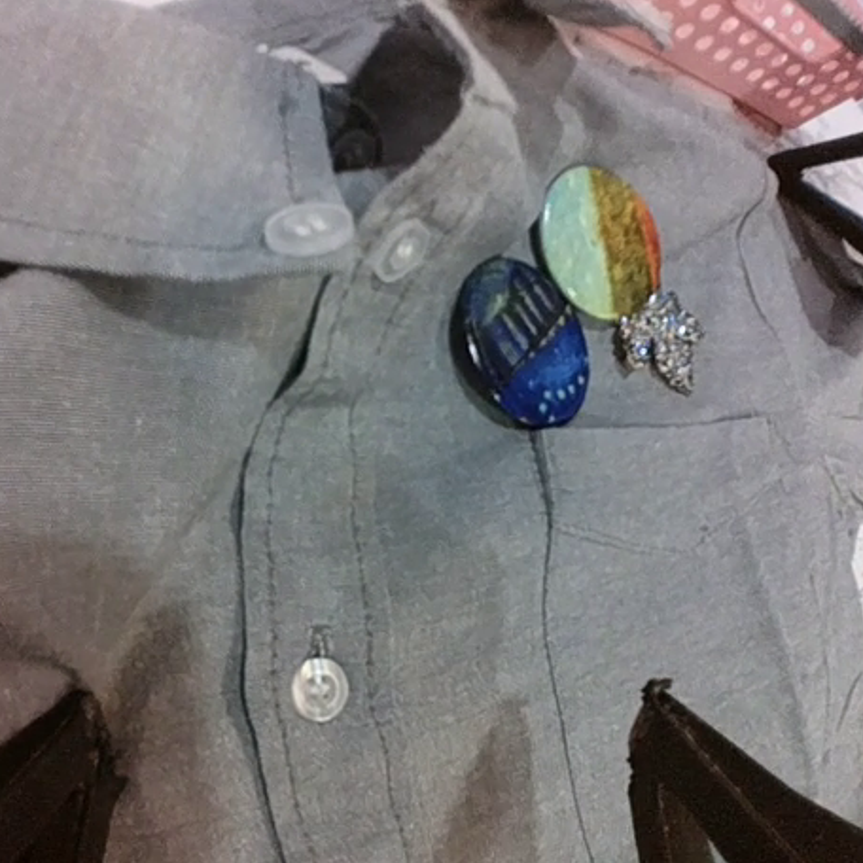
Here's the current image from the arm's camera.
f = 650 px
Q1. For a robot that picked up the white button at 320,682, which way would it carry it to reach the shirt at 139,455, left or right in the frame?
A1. left

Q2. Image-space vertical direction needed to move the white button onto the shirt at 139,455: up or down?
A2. up

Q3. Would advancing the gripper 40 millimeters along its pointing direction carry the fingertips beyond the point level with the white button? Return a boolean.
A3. true

